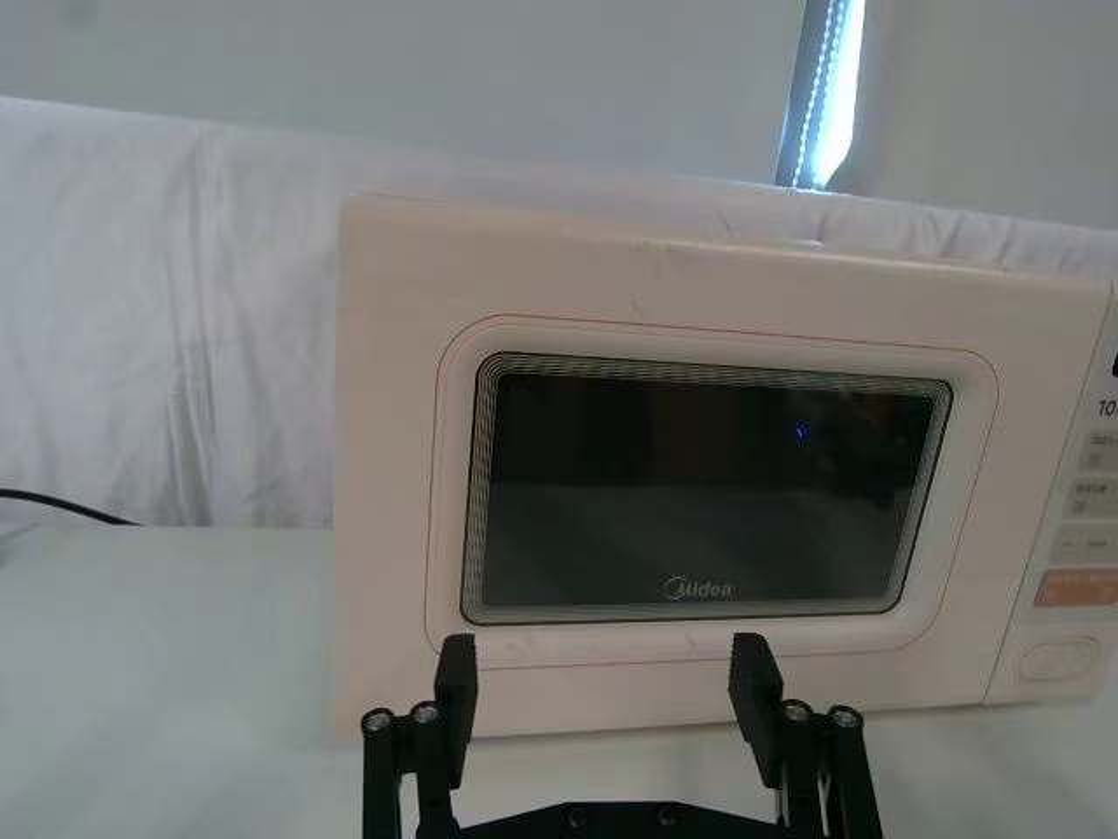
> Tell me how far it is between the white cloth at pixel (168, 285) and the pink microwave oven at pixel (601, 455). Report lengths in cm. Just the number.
42.9
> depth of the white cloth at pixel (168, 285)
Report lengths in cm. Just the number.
54.7
